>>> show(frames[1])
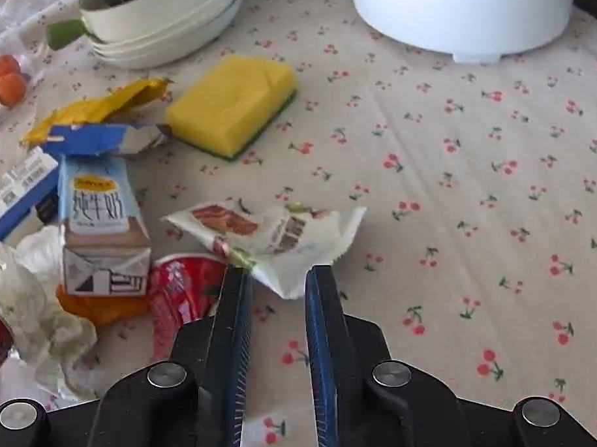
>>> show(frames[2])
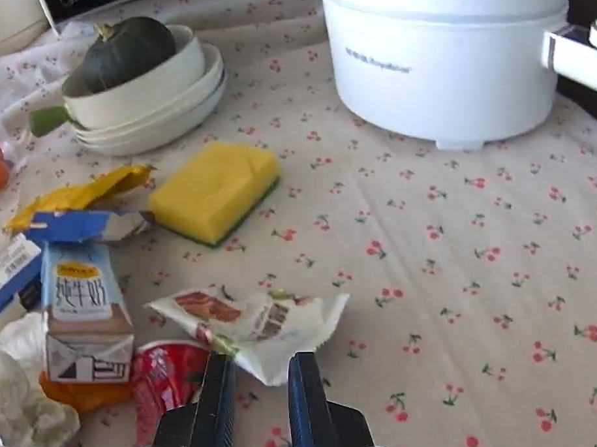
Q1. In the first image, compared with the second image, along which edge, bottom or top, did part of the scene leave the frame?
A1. Top

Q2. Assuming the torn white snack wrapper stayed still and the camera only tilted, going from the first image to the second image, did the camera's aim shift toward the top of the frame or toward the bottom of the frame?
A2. Toward the top of the frame

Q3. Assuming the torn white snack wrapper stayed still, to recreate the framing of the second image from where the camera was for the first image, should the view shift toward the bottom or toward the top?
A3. Toward the top

